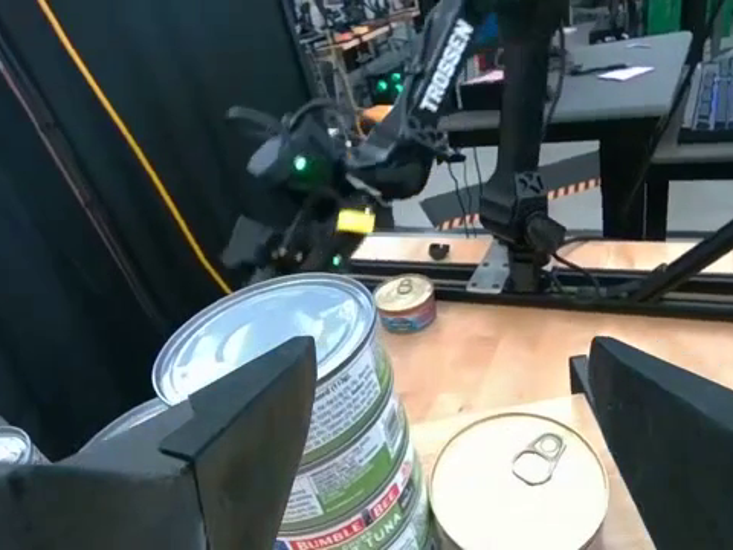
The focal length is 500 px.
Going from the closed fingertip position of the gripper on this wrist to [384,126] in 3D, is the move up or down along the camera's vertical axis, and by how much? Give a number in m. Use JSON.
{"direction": "up", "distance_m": 0.173}

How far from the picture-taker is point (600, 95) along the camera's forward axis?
0.840 m

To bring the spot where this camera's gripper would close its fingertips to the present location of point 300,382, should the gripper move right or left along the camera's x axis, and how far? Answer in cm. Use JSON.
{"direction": "left", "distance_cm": 3.1}

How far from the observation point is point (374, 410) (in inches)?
7.24

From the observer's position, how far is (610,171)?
82.2 centimetres

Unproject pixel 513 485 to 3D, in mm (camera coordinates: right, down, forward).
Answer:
(72, 102, 234)

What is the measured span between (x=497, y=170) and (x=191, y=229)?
4.652ft

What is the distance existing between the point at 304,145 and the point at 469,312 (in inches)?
13.87

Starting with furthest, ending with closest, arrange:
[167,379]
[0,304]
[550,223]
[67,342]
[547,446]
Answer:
1. [67,342]
2. [0,304]
3. [550,223]
4. [547,446]
5. [167,379]

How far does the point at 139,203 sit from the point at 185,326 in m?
1.760

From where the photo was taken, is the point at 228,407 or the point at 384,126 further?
the point at 384,126

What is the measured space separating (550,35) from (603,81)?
0.485 metres

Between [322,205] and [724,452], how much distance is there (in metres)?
0.430

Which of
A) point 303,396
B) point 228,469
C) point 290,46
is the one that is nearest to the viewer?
point 228,469

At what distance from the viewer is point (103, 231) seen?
1.751m

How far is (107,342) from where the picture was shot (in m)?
1.680

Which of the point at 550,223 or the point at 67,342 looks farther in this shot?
the point at 67,342

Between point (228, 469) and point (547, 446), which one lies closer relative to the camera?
point (228, 469)

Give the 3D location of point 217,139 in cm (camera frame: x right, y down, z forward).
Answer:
(-50.0, -45.7, 171.6)

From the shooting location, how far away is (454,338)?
65.0cm

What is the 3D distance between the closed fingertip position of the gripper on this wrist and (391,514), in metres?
0.125

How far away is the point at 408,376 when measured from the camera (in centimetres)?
61.0

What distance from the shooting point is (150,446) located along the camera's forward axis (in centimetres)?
6.4

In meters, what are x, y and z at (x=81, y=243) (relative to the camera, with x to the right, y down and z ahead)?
(-0.935, -0.103, 1.696)

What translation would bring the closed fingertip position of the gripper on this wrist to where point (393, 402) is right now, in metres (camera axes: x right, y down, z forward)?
(-0.007, 0.031, 0.091)

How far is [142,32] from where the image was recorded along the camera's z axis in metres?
1.520

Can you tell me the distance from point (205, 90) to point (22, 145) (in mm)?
552
